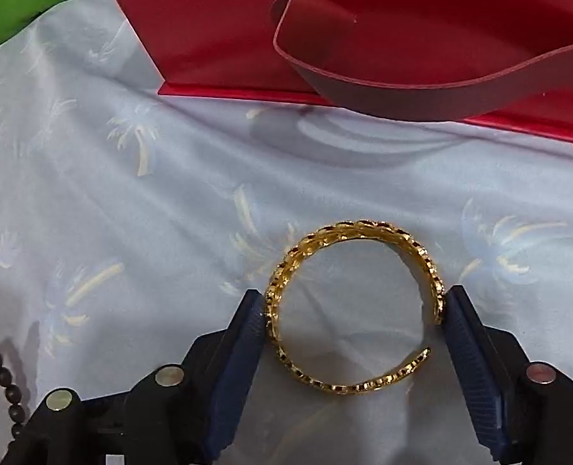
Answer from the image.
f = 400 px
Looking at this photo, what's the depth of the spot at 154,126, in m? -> approximately 0.187 m
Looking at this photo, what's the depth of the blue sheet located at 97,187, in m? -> approximately 0.179 m
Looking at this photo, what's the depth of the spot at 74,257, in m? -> approximately 0.164 m
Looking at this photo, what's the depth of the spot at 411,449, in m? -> approximately 0.101 m
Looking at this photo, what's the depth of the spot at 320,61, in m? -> approximately 0.132 m
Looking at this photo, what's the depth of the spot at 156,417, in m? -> approximately 0.070 m
